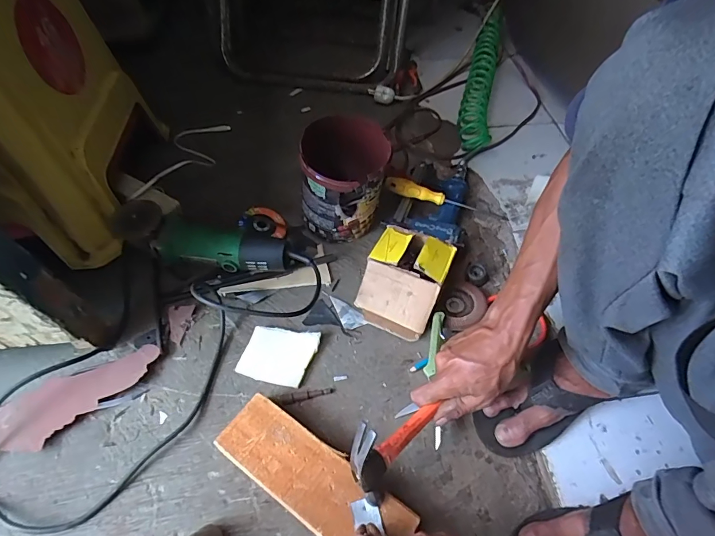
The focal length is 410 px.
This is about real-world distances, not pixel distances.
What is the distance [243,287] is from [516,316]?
40.0 centimetres

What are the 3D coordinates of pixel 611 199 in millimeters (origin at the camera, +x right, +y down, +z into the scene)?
(175, -47, 280)

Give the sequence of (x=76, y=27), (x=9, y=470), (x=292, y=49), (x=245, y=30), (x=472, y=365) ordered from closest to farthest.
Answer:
(x=472, y=365) → (x=9, y=470) → (x=76, y=27) → (x=245, y=30) → (x=292, y=49)

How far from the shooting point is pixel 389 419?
530 millimetres

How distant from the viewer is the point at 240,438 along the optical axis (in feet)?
1.57

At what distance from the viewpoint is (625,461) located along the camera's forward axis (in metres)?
0.50

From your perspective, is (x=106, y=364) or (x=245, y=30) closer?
(x=106, y=364)

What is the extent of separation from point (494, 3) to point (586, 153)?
3.353ft

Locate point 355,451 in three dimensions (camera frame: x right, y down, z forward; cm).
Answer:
(-0.2, 18.5, 41.0)

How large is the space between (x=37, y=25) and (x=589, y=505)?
0.88m

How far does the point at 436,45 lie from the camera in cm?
112.6

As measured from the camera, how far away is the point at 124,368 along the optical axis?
1.788ft

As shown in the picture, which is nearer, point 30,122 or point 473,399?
point 473,399

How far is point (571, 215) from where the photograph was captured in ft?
1.05

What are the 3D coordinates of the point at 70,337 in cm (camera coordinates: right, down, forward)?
(-35.5, 8.6, 50.4)

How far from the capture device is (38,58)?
50.7 cm

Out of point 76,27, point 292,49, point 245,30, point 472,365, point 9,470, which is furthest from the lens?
point 292,49

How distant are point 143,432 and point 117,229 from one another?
0.940ft

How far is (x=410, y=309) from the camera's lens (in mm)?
598

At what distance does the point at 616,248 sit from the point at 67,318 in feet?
1.93

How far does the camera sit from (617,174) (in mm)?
261

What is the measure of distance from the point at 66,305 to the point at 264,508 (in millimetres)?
343
